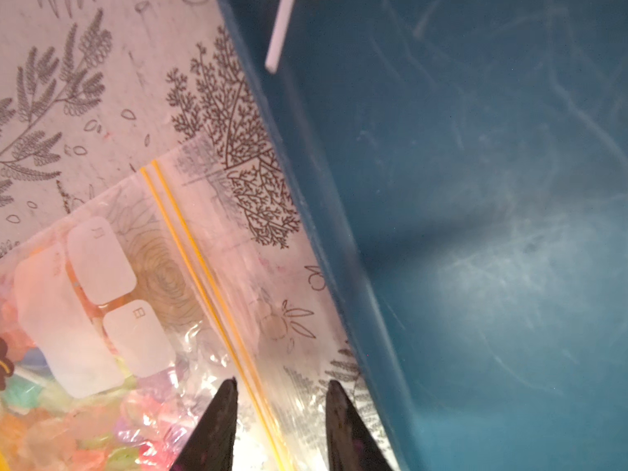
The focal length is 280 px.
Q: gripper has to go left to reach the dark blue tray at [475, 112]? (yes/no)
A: No.
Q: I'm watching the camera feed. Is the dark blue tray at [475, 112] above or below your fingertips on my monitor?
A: Above.
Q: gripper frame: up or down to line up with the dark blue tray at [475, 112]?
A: up
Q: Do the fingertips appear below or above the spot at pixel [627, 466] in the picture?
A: Above.
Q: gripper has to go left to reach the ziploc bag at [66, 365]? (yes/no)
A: Yes.
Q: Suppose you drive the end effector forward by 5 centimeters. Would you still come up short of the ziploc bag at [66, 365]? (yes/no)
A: No.
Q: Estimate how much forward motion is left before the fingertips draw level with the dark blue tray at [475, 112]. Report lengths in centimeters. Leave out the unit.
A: 1.0
